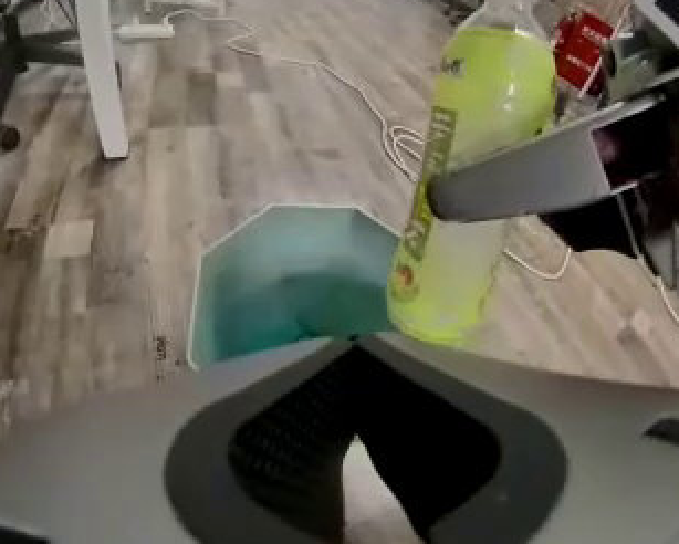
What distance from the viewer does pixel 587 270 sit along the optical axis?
2.583ft

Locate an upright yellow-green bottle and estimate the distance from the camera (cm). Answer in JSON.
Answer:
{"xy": [487, 91], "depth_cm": 11.9}

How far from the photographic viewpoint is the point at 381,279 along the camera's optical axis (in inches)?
15.27

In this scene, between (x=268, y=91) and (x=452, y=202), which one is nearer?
(x=452, y=202)

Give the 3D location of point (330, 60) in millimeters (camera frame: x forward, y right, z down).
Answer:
(1171, -38, -846)

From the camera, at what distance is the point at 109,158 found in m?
0.639

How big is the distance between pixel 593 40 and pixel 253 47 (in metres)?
2.322

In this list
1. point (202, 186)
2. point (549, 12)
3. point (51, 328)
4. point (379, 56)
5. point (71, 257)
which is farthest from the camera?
point (549, 12)

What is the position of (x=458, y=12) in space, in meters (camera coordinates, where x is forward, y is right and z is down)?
(2.327, 1.117, -2.291)

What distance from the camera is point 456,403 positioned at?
7.4 centimetres

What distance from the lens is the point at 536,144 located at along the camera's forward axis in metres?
0.105

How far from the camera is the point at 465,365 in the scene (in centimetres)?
8.9

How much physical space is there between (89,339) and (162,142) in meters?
0.489

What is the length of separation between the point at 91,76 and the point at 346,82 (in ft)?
2.806

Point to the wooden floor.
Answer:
(7,213)

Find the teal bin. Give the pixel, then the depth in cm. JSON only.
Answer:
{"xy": [273, 279], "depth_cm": 39.6}

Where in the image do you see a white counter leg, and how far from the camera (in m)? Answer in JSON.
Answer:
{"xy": [107, 34], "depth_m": 0.438}

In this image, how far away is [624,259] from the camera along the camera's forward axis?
851 millimetres

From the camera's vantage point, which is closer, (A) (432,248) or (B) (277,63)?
(A) (432,248)

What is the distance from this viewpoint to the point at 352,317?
0.452 meters

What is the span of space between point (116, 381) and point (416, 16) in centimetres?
274.5
